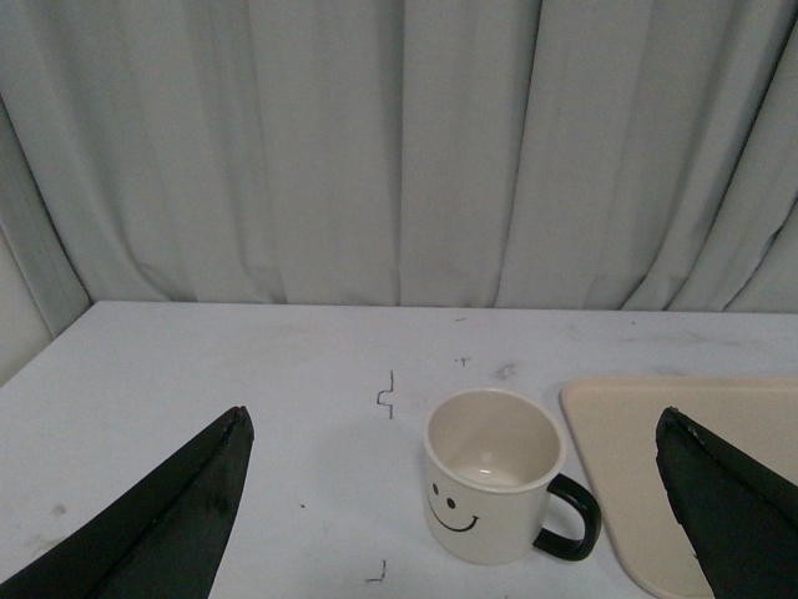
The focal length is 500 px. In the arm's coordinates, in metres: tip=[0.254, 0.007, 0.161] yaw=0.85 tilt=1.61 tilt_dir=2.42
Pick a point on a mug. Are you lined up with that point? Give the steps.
Mug: pixel (494, 446)
Going straight down, the gripper lands: below the image
Gap right in the image ≈ 0.072 m
Gap up in the image ≈ 0.219 m
Image right, in the arm's axes = (cos(yaw), sin(yaw)) = (cos(0.85), sin(0.85)) = (0.660, 0.751)
Image up, in the arm's axes = (-sin(yaw), cos(yaw)) = (-0.751, 0.660)
Move = gap right · image right + gap up · image up = 0.072 · (0.660, 0.751) + 0.219 · (-0.751, 0.660) = (-0.117, 0.199) m
Target = tip + move = (0.254, 0.007) + (-0.117, 0.199) = (0.137, 0.206) m
Distance to move = √((-0.117)² + 0.199²) = 0.231 m
Lined up (within 0.02 m)? 0.231 ≥ 0.02, so no
